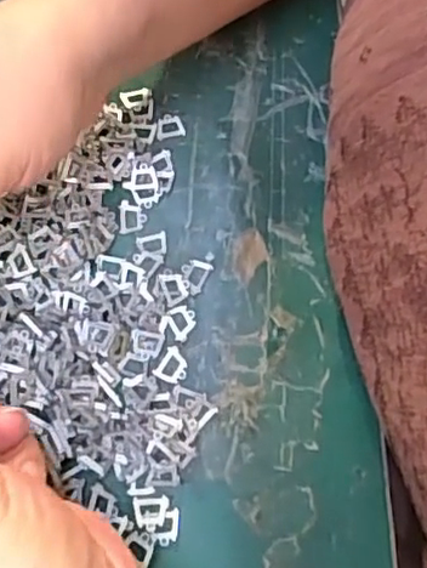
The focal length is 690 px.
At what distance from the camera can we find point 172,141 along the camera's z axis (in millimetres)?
295

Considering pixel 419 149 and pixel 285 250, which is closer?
pixel 419 149

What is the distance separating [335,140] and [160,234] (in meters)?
0.08

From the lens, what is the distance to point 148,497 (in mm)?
270

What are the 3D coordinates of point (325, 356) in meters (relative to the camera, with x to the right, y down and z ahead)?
(0.044, 0.027, 0.284)

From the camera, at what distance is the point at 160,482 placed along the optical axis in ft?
0.89

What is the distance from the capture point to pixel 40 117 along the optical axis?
20.5cm

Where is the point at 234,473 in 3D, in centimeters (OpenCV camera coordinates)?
(0.7, 6.8, 27.6)

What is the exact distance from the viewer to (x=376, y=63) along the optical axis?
0.23 metres

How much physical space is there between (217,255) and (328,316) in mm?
50

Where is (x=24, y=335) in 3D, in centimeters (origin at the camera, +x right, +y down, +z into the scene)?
(-7.2, 1.8, 26.8)

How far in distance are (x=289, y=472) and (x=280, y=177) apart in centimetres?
11.6

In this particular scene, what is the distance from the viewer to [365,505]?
0.27 meters

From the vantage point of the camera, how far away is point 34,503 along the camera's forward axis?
0.640 ft

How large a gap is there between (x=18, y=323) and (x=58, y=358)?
22mm

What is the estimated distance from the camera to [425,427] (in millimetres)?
219

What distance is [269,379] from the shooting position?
28.1cm

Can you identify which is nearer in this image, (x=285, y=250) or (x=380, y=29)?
(x=380, y=29)

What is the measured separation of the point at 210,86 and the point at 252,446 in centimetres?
15.1

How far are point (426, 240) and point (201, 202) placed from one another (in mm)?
108
